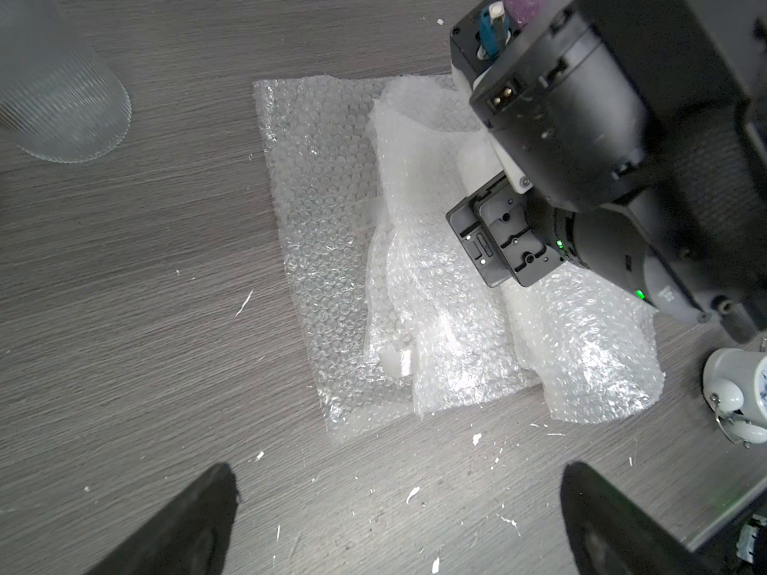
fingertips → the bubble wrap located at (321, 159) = 29 cm
